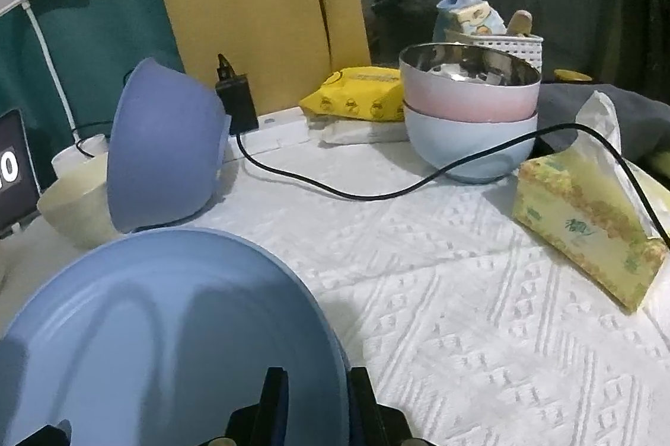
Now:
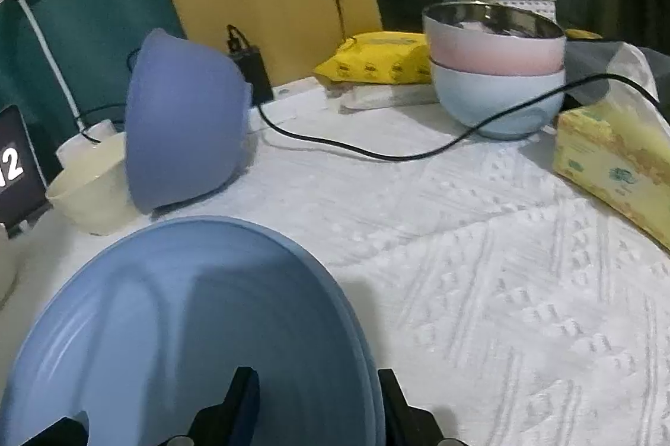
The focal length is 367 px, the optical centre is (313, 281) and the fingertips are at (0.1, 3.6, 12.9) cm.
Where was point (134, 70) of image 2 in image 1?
[122, 96]
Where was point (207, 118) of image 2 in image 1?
[186, 147]
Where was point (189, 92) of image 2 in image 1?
[169, 122]
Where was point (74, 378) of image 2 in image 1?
[55, 387]
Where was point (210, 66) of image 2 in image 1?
[192, 97]
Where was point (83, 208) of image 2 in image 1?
[71, 221]
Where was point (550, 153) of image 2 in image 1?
[512, 200]
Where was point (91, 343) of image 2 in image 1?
[74, 352]
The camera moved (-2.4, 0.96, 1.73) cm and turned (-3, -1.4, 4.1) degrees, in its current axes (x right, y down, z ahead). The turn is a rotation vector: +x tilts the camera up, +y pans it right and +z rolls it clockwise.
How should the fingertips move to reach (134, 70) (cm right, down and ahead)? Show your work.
Same point in image 1: (122, 96)
Lens distortion: too large to triangulate
Depth by eye ~ 19.5 cm
Right of the camera ~ -12.1 cm
Down from the camera ~ -14.3 cm
From the fingertips = (right, down, depth) - fingertips = (-12.1, -14.3, 19.5) - (0.1, 3.6, 12.9) = (-12.2, -17.9, 6.6) cm
Between the fingers? no
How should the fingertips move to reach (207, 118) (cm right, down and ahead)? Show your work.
Same point in image 1: (186, 147)
Lens distortion: too large to triangulate
Depth by eye ~ 23.3 cm
Right of the camera ~ -7.5 cm
Down from the camera ~ -11.5 cm
From the fingertips = (right, down, depth) - fingertips = (-7.5, -11.5, 23.3) - (0.1, 3.6, 12.9) = (-7.6, -15.1, 10.4) cm
Between the fingers? no
